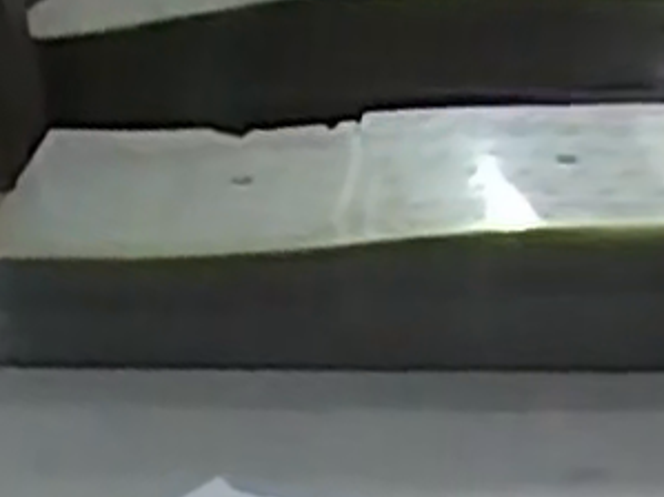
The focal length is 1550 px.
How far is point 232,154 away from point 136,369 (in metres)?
0.102

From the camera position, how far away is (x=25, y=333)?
23.82 inches

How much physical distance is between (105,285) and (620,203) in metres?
0.190

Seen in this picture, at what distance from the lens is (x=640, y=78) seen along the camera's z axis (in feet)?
2.357

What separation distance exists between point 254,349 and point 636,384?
14.1 cm

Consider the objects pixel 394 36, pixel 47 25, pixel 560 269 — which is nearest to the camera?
pixel 560 269

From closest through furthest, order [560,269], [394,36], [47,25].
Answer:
[560,269] < [394,36] < [47,25]

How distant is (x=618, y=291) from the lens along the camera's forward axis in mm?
547

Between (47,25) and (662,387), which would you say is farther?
(47,25)

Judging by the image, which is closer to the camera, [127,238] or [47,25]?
[127,238]

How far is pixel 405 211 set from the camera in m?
0.575

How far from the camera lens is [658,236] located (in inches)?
21.32

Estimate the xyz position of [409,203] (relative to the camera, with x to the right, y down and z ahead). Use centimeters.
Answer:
(2.8, -1.7, 58.0)

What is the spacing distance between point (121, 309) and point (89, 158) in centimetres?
10.8

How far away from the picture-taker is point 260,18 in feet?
2.488

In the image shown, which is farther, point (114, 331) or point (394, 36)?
point (394, 36)

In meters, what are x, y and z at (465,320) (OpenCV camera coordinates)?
(0.047, 0.026, 0.567)

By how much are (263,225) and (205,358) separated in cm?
6.1

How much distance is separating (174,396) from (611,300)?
170 millimetres

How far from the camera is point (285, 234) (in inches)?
22.62

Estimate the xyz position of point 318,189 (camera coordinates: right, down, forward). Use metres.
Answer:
(-0.005, -0.022, 0.593)

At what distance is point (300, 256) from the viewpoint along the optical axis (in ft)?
1.858

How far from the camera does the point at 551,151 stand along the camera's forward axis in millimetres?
604
